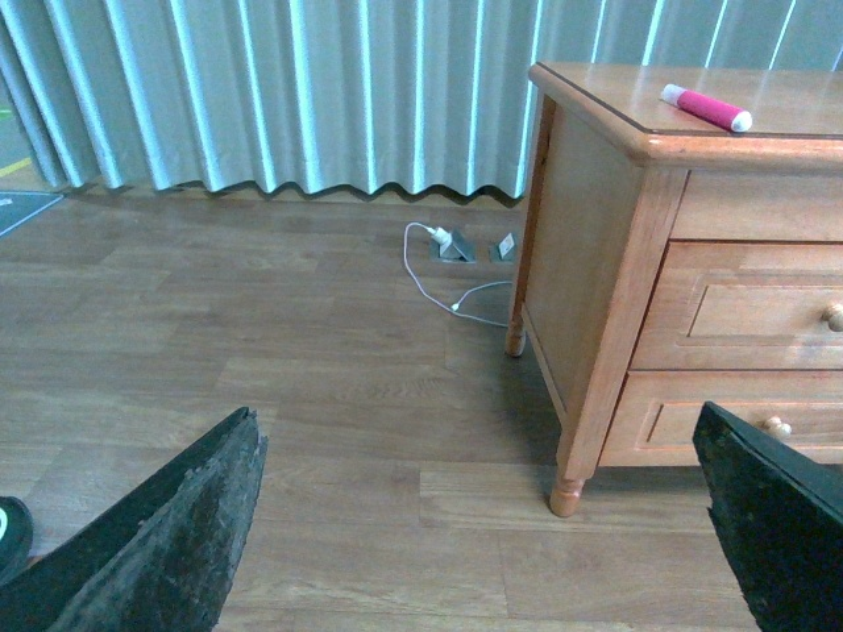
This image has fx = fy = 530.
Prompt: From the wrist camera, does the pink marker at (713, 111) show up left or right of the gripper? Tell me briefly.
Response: Right, that's it.

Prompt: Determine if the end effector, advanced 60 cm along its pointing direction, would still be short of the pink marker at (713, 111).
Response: no

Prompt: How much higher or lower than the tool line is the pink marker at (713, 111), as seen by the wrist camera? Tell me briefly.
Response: A correction of 0.5 cm up.

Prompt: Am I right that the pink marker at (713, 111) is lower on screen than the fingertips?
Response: No.

